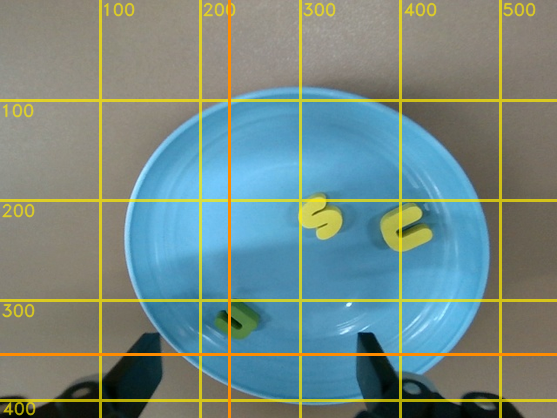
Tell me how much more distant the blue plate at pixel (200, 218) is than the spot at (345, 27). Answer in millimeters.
40
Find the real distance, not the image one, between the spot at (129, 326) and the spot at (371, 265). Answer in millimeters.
183
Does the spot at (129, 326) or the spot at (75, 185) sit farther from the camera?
spot at (129, 326)
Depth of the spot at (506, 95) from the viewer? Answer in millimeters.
162
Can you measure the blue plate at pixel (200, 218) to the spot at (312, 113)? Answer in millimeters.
89
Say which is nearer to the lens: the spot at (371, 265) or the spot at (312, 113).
spot at (312, 113)
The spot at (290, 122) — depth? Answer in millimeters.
169
